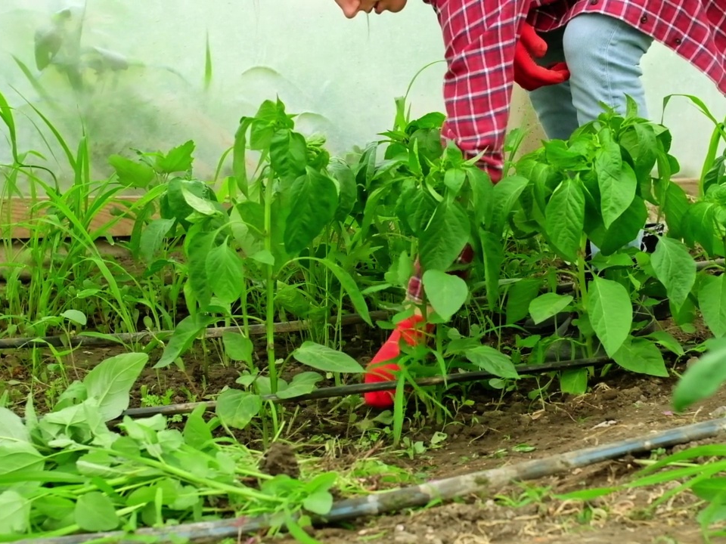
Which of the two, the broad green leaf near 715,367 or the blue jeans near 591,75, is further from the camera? blue jeans
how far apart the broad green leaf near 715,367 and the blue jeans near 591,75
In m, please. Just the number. 1.23
